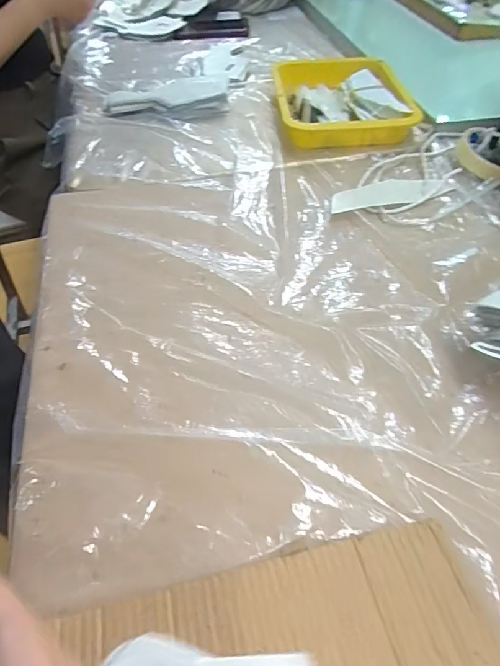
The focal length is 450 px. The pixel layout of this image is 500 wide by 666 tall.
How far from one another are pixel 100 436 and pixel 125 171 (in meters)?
0.400

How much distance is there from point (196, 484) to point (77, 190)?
1.421 feet

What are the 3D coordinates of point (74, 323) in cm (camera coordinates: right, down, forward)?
(-17.0, -0.9, 44.0)

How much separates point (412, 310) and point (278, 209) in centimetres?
21.0

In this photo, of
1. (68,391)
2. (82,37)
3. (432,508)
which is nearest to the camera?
(432,508)

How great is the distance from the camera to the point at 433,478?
334 millimetres

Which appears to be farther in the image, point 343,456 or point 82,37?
point 82,37

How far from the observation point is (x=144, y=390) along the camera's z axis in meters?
0.396

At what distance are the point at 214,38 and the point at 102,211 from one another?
56.4 cm

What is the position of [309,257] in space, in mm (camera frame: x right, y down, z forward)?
(66, -84, 504)

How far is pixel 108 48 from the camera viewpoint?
899mm

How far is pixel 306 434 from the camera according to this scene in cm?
36.2

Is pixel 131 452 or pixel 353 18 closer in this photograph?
pixel 131 452

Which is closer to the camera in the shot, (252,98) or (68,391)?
(68,391)

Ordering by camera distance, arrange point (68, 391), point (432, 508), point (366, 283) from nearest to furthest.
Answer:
point (432, 508) < point (68, 391) < point (366, 283)

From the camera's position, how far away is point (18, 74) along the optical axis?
29.79 inches

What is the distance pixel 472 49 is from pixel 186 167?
629 mm

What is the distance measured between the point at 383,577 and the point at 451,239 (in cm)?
36.9

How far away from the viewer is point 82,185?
597 mm

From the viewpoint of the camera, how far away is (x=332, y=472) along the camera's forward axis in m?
0.338

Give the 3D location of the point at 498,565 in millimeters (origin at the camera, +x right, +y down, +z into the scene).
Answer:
(163, 153, 298)

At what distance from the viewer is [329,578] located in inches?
11.65

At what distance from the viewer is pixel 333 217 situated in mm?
537
